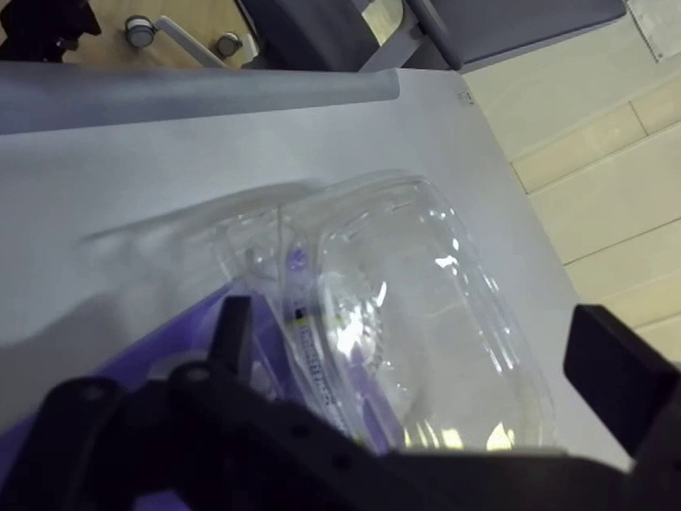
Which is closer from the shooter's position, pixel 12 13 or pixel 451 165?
pixel 12 13

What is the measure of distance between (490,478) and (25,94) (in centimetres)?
19.8

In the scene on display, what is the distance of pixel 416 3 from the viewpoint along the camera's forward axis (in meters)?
1.135

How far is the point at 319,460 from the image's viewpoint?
85mm

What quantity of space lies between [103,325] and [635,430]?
0.510 ft

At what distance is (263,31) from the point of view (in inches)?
52.35

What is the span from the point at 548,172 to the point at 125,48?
3728 mm

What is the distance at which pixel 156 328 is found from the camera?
0.210 metres

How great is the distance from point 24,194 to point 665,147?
4.808 meters

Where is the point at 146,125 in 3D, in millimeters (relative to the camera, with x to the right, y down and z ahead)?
(-84, -56, 251)

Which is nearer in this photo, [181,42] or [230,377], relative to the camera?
[230,377]

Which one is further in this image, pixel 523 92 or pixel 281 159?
pixel 523 92

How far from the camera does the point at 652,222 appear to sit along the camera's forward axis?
4.414m

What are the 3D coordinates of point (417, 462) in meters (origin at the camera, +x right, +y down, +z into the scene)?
(0.012, 0.033, 0.094)

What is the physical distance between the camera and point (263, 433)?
3.56 inches

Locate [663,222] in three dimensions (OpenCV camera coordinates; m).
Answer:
(2.310, -0.234, 4.393)

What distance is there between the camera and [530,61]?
4.457m

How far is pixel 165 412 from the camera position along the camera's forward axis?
110 millimetres

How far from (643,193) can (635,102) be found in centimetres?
64.6

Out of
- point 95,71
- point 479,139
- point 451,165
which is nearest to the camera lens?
point 95,71

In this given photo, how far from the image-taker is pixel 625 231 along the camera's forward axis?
447.8cm

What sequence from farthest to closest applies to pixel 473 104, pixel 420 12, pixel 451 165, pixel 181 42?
pixel 181 42 → pixel 420 12 → pixel 473 104 → pixel 451 165

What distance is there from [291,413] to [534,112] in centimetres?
478.1
